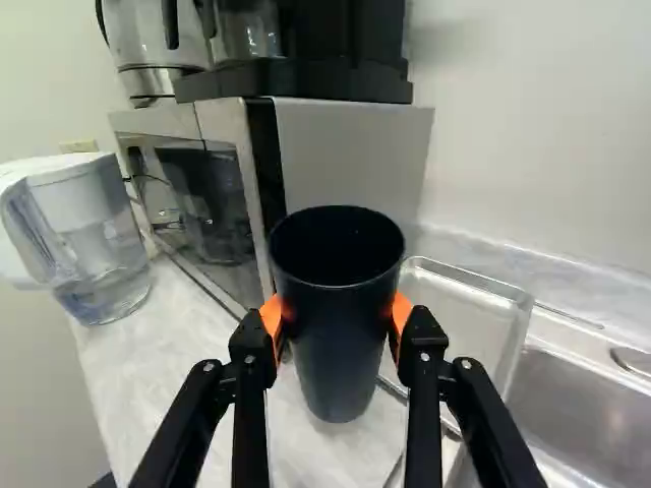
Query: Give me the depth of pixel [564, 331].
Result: 39.3 cm.
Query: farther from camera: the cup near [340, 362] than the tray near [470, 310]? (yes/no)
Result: No.
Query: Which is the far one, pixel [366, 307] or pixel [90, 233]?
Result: Pixel [90, 233].
